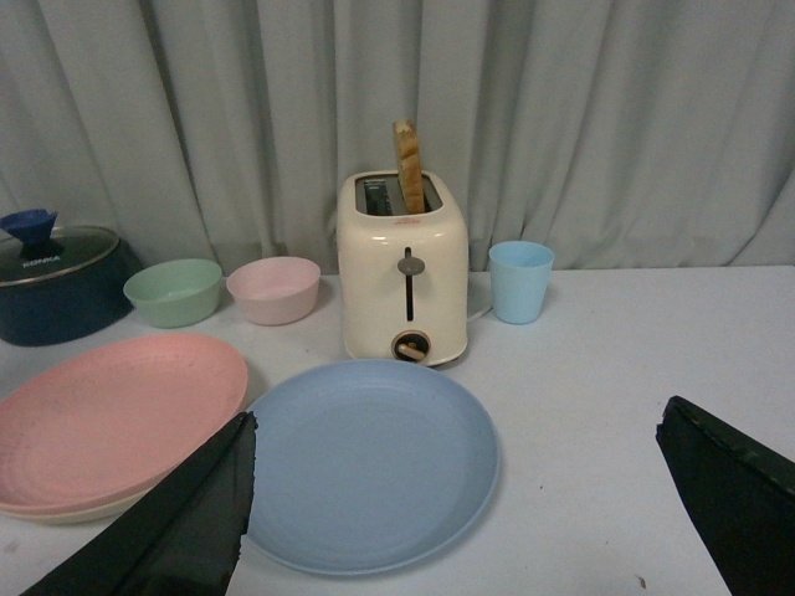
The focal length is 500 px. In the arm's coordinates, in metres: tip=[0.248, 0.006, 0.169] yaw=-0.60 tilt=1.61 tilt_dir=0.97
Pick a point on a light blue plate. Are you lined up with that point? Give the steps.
Light blue plate: pixel (377, 468)
Going straight down, the gripper lands: below the picture
Offset right in the picture ≈ -0.034 m
Offset up in the picture ≈ 0.221 m
Picture right, in the arm's axes = (cos(yaw), sin(yaw)) = (cos(-0.60), sin(-0.60)) = (0.825, -0.565)
Picture up, in the arm's axes = (-sin(yaw), cos(yaw)) = (0.565, 0.825)
Move = offset right × picture right + offset up × picture up = -0.034 × (0.825, -0.565) + 0.221 × (0.565, 0.825) = (0.097, 0.202) m
Goal = tip + move = (0.248, 0.006) + (0.097, 0.202) = (0.345, 0.208) m
Distance to move = √(0.097² + 0.202²) = 0.224 m
Lined up (within 0.02 m)? 0.224 ≥ 0.02, so no
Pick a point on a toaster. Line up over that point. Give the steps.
Toaster: pixel (404, 261)
Going straight down, the gripper lands: below the picture
Offset right in the picture ≈ -0.007 m
Offset up in the picture ≈ 0.334 m
Picture right, in the arm's axes = (cos(yaw), sin(yaw)) = (cos(-0.60), sin(-0.60)) = (0.825, -0.565)
Picture up, in the arm's axes = (-sin(yaw), cos(yaw)) = (0.565, 0.825)
Move = offset right × picture right + offset up × picture up = -0.007 × (0.825, -0.565) + 0.334 × (0.565, 0.825) = (0.183, 0.280) m
Goal = tip + move = (0.248, 0.006) + (0.183, 0.280) = (0.431, 0.286) m
Distance to move = √(0.183² + 0.280²) = 0.334 m
Lined up already (within 0.02 m)? 0.334 ≥ 0.02, so no
